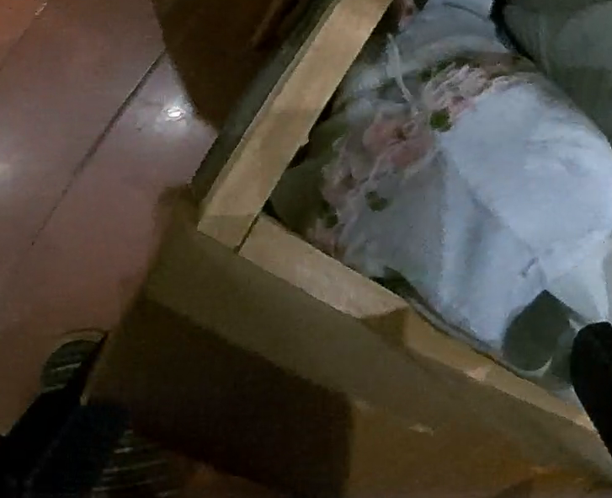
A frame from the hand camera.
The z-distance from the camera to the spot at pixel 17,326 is 0.401 metres.
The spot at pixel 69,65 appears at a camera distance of 0.374 metres.
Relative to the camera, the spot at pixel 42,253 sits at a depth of 0.396 metres.
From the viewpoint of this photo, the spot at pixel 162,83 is 0.394 metres away.
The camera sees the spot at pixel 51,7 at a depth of 0.361 metres.
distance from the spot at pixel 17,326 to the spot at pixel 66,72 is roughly 0.220 metres
